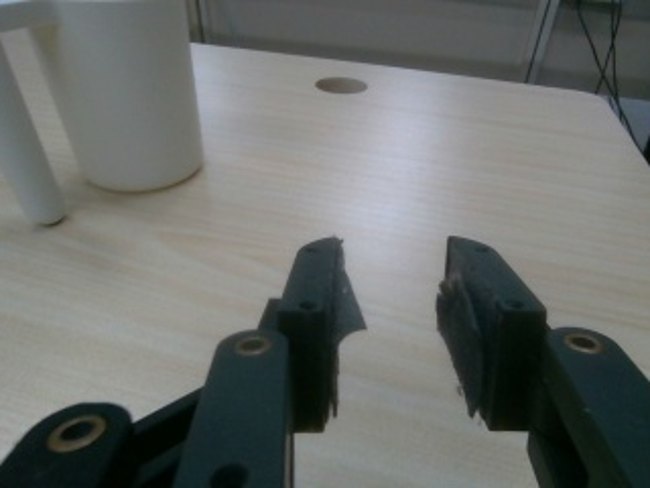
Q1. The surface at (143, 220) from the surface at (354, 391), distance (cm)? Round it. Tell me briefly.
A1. The distance from the surface at (143, 220) to the surface at (354, 391) is 15 centimetres.

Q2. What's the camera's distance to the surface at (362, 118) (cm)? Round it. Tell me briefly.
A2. Along the camera's viewing axis, the surface at (362, 118) is 35 centimetres out.

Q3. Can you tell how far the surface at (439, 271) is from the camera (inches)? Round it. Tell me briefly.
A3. The surface at (439, 271) has a depth from the camera of 8 inches.

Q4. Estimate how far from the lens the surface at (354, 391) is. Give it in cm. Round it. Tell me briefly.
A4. The distance between the lens and the surface at (354, 391) is 16 centimetres.

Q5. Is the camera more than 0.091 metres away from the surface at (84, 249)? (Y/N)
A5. Y

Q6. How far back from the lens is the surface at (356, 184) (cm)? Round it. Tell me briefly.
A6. Seen from the camera, the surface at (356, 184) lies at a depth of 27 centimetres.

